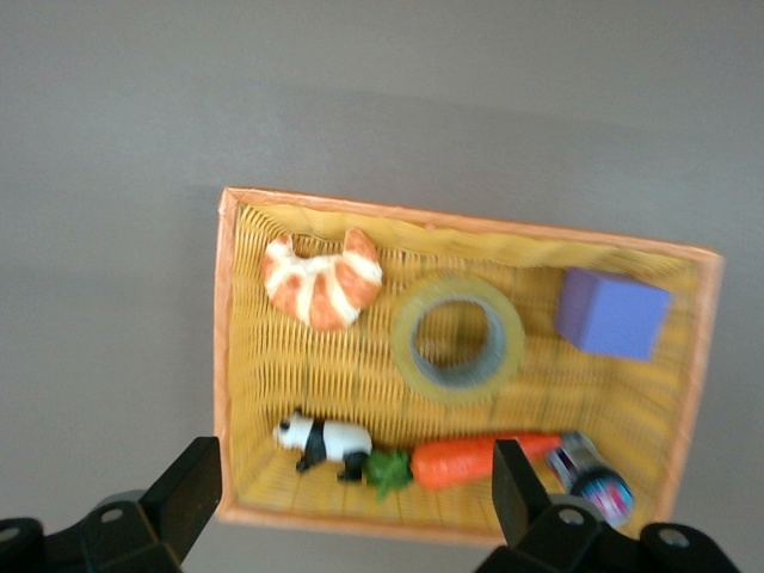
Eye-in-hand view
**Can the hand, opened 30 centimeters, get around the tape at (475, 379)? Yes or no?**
Yes.

